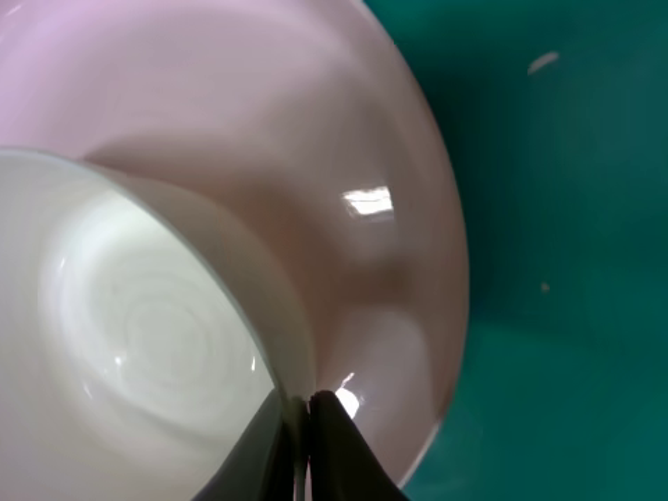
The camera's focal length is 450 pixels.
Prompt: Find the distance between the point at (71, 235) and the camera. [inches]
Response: Around 5.1 inches

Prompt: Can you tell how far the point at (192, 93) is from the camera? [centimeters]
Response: Around 11.5 centimeters

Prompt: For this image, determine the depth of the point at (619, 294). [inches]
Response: Around 4.2 inches

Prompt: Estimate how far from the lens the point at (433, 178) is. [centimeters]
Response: Around 10.7 centimeters

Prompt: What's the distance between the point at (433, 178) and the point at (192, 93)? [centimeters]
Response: Around 6.5 centimeters

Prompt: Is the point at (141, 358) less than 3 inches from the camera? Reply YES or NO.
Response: NO

